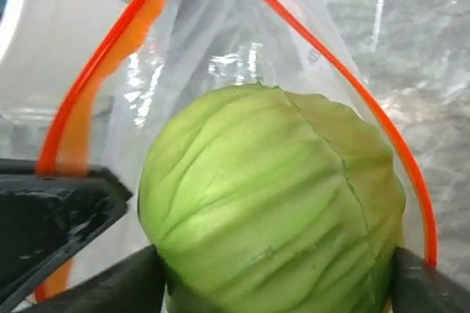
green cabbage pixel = column 272, row 189
